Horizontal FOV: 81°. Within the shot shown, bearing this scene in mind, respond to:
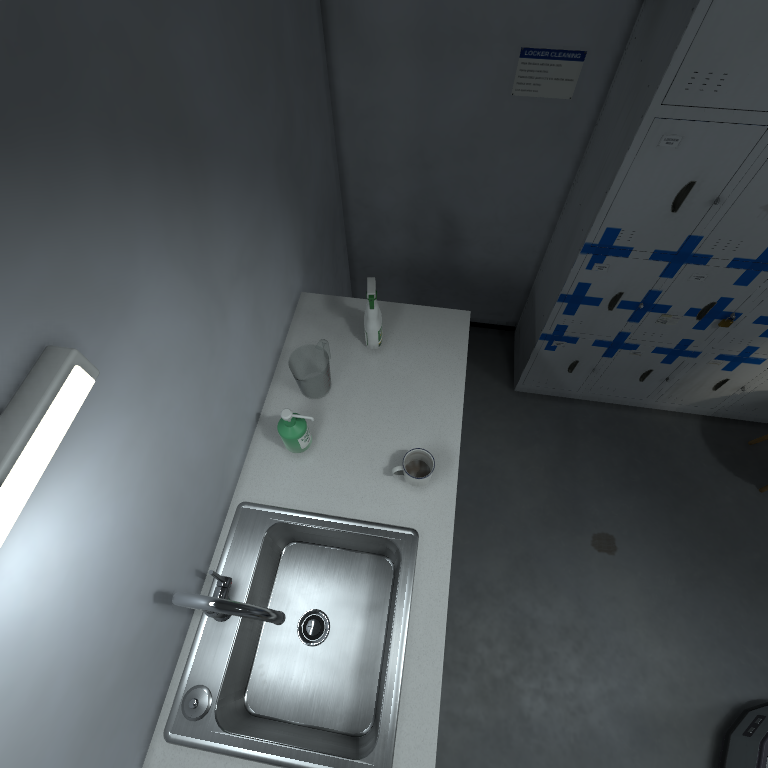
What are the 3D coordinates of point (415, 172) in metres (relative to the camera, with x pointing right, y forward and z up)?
(0.134, 1.906, 0.902)

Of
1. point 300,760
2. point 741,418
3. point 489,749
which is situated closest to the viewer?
point 300,760

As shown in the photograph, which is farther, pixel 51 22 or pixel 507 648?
pixel 507 648

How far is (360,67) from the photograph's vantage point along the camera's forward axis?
1593mm

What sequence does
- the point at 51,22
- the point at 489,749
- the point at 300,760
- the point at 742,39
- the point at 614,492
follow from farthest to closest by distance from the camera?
the point at 614,492
the point at 489,749
the point at 742,39
the point at 300,760
the point at 51,22

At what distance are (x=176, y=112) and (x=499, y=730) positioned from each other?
217.7cm

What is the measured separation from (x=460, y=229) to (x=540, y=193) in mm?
383

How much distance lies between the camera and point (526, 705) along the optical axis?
1.744 meters

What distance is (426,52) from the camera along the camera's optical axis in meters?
1.521

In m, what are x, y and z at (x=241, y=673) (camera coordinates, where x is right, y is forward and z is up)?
(-0.362, 1.135, -0.735)

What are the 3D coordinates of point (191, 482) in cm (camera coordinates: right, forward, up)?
(-43.7, 101.5, -22.4)

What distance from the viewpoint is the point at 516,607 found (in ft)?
6.297

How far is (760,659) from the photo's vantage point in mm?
1812

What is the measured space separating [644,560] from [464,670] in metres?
0.944

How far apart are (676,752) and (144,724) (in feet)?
6.132

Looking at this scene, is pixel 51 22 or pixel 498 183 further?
pixel 498 183

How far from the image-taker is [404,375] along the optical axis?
1456 millimetres

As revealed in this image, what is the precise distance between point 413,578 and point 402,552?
2.70 inches

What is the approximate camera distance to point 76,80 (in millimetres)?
578

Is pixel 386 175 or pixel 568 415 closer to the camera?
pixel 386 175

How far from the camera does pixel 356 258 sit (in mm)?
2386

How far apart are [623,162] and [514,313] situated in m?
1.274

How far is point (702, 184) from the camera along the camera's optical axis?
132.6 centimetres
